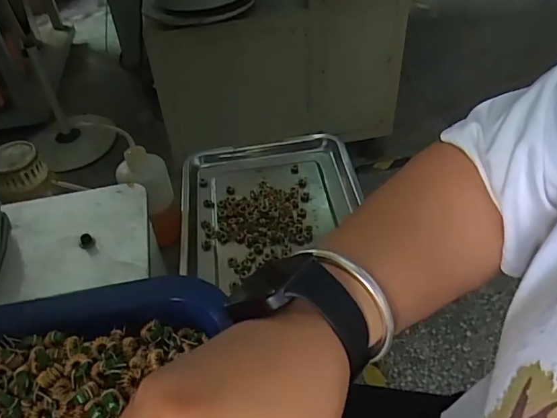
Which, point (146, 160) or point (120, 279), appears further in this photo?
point (146, 160)

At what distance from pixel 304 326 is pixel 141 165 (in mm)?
537

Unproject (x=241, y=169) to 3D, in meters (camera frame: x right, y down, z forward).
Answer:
(-0.068, -0.072, 0.860)

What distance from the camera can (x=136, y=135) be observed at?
7.555 feet

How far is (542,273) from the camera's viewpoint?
8.63 inches

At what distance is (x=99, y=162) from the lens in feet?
6.265

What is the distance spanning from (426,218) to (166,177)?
0.499 meters

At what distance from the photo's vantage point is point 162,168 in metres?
0.706

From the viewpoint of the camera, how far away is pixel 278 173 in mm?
842

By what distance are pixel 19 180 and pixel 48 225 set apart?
8.25 inches

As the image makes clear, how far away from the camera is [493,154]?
279 mm

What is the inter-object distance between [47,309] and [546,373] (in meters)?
0.267

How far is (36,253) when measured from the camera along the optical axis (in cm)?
37.8

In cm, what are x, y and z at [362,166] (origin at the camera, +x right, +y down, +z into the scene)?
(29.5, -15.1, 169.5)

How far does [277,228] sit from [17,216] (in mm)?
395

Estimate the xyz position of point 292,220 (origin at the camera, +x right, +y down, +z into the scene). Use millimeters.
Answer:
(22, 18, 742)

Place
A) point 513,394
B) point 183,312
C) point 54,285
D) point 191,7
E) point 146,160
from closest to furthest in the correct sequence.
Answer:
point 513,394, point 183,312, point 54,285, point 146,160, point 191,7

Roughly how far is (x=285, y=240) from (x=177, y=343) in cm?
44.6

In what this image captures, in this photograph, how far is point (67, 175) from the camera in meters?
1.888

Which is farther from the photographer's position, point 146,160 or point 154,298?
point 146,160

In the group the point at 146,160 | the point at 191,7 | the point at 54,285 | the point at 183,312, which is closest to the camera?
the point at 183,312

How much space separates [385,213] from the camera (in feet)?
0.958

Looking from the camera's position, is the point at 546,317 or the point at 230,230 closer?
the point at 546,317
